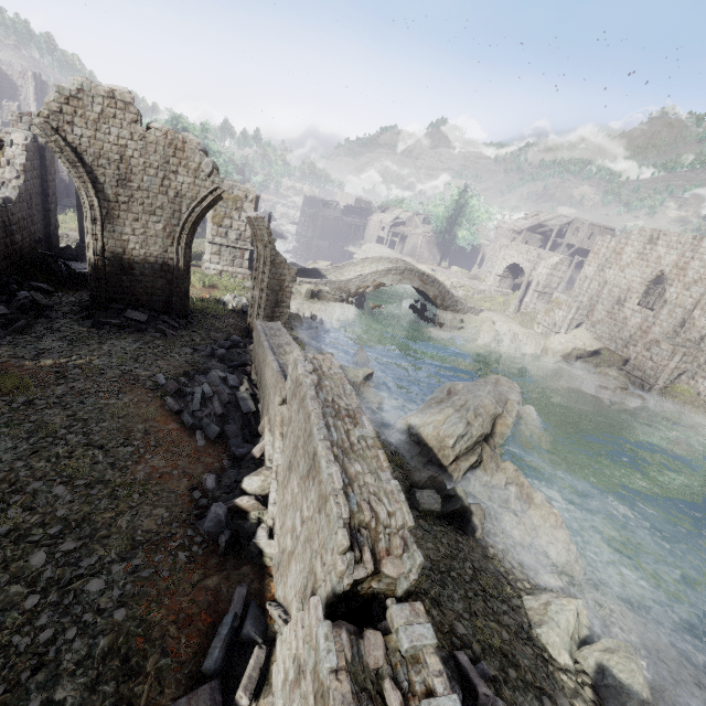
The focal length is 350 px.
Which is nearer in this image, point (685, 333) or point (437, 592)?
point (437, 592)

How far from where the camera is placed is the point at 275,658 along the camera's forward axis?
14.3 ft

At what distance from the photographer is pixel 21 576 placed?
4801mm

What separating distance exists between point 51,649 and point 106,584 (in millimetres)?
825

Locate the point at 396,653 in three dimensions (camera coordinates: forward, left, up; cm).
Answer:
(269, -33, -229)

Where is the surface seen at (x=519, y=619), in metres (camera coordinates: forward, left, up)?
(6.87, -3.23, -5.19)

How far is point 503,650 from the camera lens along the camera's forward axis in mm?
5852

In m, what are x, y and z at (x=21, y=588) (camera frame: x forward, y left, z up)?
(4.67, 4.38, -3.11)

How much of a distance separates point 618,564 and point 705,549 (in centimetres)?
496

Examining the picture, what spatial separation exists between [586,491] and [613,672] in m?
10.5

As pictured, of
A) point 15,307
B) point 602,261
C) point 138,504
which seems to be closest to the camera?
point 138,504

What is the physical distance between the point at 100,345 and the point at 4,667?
9.42 meters

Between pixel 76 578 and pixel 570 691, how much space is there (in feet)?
25.9

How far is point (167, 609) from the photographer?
4.78 metres

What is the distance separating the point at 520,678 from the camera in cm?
545

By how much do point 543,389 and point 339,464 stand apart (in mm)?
23108

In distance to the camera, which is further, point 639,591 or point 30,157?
point 30,157

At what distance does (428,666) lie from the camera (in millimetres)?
2594

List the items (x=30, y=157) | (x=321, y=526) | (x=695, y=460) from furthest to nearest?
1. (x=695, y=460)
2. (x=30, y=157)
3. (x=321, y=526)

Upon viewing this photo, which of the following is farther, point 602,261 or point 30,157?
point 602,261

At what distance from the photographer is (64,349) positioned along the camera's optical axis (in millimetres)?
10727

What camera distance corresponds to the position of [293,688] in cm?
313

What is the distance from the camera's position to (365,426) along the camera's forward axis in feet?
16.4
